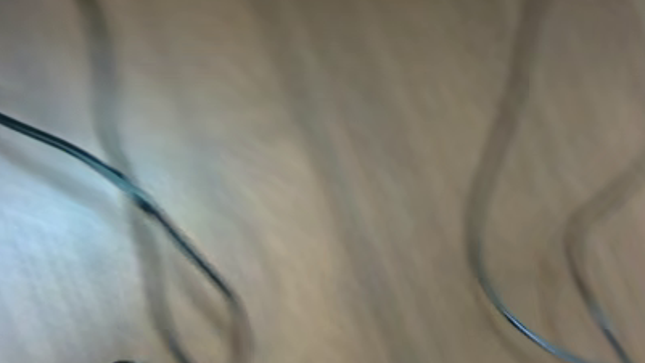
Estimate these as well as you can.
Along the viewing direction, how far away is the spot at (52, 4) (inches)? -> 9.1 in
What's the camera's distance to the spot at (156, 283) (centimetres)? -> 22.6 cm
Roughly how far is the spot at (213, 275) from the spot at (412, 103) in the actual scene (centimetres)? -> 14.4 cm
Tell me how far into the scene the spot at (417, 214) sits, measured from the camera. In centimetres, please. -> 28.3 cm
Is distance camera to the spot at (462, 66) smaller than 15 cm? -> No
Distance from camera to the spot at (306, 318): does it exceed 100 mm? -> Yes
